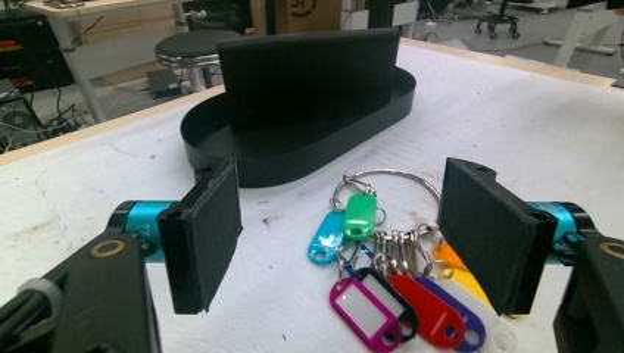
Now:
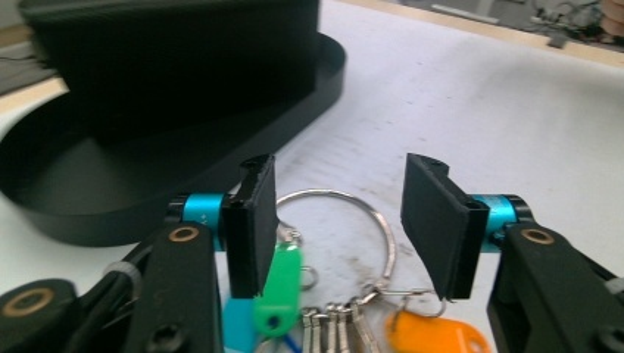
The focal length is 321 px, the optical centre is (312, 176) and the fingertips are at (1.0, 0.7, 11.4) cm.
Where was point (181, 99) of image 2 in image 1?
[292, 104]
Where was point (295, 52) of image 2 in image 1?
[376, 77]
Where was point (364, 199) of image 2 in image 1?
[423, 178]
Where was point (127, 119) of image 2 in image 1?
[255, 114]
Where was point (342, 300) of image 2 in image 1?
[403, 230]
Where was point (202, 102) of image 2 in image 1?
[305, 108]
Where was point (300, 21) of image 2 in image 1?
[383, 55]
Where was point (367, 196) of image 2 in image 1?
[426, 177]
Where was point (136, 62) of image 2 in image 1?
[269, 75]
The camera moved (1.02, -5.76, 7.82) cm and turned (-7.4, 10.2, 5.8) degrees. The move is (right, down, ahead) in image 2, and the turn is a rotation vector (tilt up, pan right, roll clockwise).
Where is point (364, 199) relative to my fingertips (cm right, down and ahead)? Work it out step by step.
Match in image 1: (423, 178)
Lens distortion: small
Corrected for the turn = (423, 178) rotated by (7.4, -10.2, -5.8) degrees = (360, 129)
Shift in y = 129 − 199 = -70 px
Pixels from centre = 129 − 176 = -47 px
Depth = (focal length × move down − pixels from centre × move ahead) ÷ shift = (321 × (-5.76) − (-47) × 7.82) ÷ (-70) = (-1848.96 − (-367.54)) ÷ (-70) = -1481.42 ÷ (-70) = 21.2 cm
Right of the camera = (x − centre x) × depth ÷ focal length = (364 − 312) × 21.2 ÷ 321 = 3.4 cm
Down from the camera = (y − centre y) × depth ÷ focal length = (199 − 176) × 21.2 ÷ 321 = 1.5 cm
From the fingertips = (right, down, depth) − fingertips = (3.4, 1.5, 21.2) − (1.0, 0.7, 11.4) = (2.4, 0.8, 9.8) cm
Is that point where the fingertips would close? no
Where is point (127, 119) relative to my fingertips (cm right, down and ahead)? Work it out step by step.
Match in image 1: (255, 114)
Lens distortion: small
Corrected for the turn = (255, 114) rotated by (7.4, -10.2, -5.8) degrees = (181, 75)
Shift in x = 181 − 127 = 54 px
Pixels from centre = 181 − 312 = -131 px
Depth = (focal length × move right − pixels from centre × move ahead) ÷ shift = (321 × 1.02 − (-131) × 7.82) ÷ 54 = (327.42 − (-1024.42)) ÷ 54 = 1351.84 ÷ 54 = 25.0 cm
Right of the camera ≈ -14.6 cm
Down from the camera ≈ -4.5 cm
From the fingertips = (right, down, depth) − fingertips = (-14.6, -4.5, 25.0) − (1.0, 0.7, 11.4) = (-15.6, -5.2, 13.6) cm
Is that point where the fingertips would close? no
